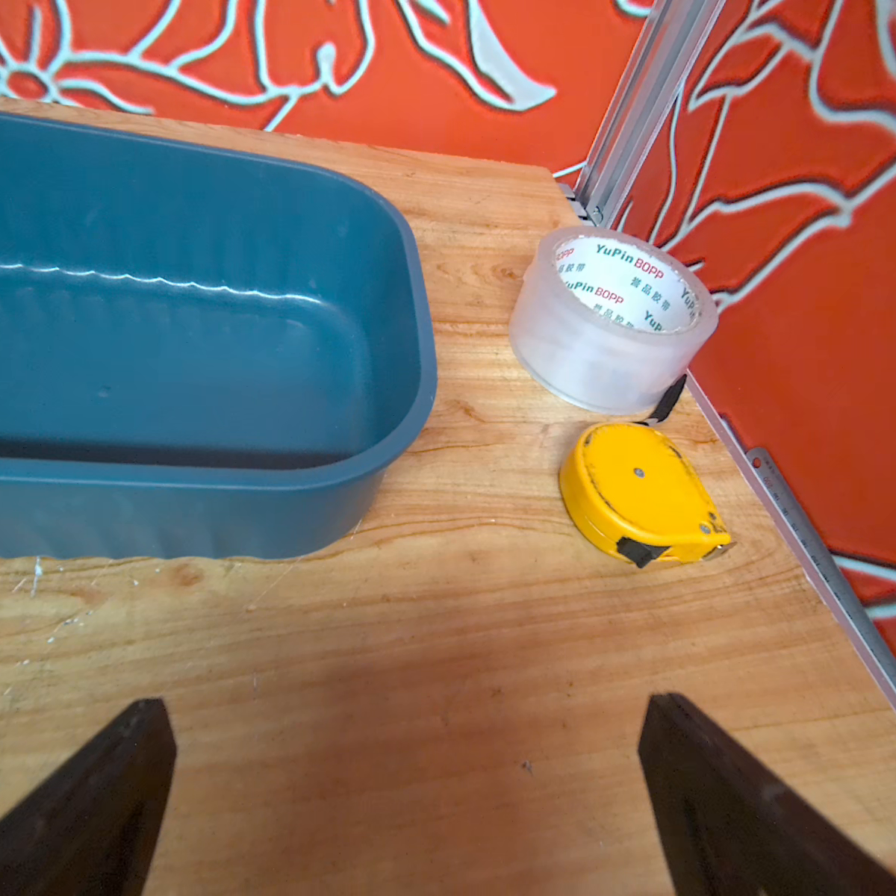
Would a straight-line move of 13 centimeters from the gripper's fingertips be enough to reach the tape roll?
no
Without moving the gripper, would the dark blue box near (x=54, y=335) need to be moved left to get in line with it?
no
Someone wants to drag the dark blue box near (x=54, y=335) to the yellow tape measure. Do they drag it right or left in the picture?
right
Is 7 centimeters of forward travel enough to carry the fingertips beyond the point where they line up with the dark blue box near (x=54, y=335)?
no
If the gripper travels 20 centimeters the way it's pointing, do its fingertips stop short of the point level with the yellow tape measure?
no
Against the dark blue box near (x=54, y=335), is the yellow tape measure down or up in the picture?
down
